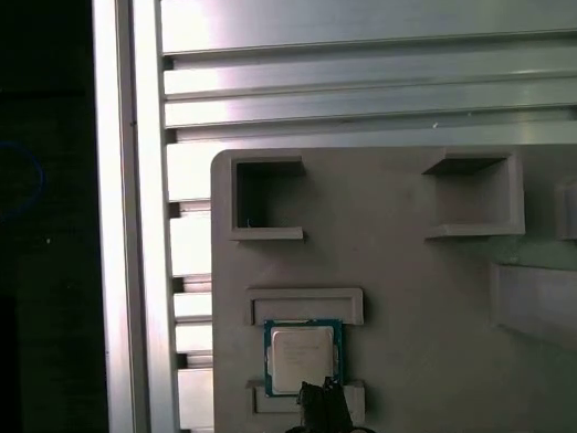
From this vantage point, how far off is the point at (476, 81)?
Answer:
About 0.232 meters from the camera.
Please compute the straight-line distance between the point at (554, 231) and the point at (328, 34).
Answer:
It's about 0.156 meters.
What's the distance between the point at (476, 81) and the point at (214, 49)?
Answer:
They're about 0.141 meters apart.
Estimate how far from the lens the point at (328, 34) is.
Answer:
Somewhere near 0.236 meters.
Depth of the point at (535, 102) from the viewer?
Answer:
Looks like 0.230 meters.
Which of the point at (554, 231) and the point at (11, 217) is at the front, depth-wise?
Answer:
It's the point at (554, 231).
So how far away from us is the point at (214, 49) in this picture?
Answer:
It's 0.239 meters away.
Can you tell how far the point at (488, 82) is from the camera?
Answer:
I'd estimate 0.232 meters.
